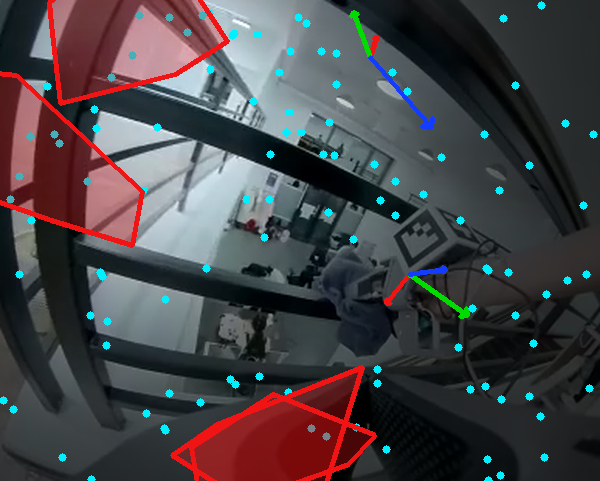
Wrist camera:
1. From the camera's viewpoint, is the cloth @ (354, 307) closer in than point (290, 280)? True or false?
True.
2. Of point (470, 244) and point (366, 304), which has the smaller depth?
point (470, 244)
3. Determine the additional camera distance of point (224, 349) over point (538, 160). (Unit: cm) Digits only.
321.9
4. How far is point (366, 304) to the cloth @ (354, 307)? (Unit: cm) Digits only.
1.8
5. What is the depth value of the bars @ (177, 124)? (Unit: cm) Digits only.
22.6
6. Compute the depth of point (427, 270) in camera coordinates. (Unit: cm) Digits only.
22.4
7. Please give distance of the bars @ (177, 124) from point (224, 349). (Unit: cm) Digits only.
385.4
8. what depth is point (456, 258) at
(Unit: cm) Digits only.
21.4
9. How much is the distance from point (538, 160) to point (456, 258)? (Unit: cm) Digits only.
28.4
